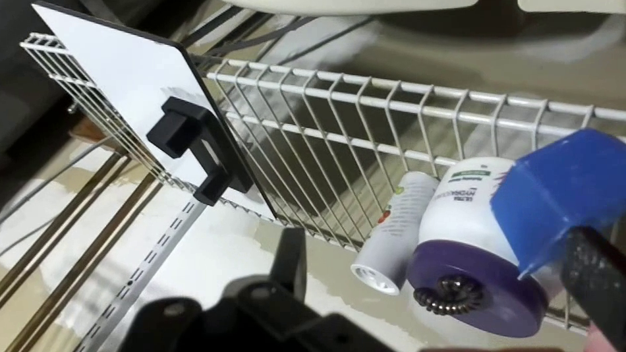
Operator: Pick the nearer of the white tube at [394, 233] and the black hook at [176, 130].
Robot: the white tube
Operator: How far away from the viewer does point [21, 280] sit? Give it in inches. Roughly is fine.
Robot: 34 inches
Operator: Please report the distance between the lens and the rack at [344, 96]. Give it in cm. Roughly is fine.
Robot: 36 centimeters
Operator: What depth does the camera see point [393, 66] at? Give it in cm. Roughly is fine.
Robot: 88 centimeters
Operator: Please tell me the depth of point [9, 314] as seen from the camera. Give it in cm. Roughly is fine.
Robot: 82 centimeters
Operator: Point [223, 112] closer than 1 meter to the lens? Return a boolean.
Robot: true
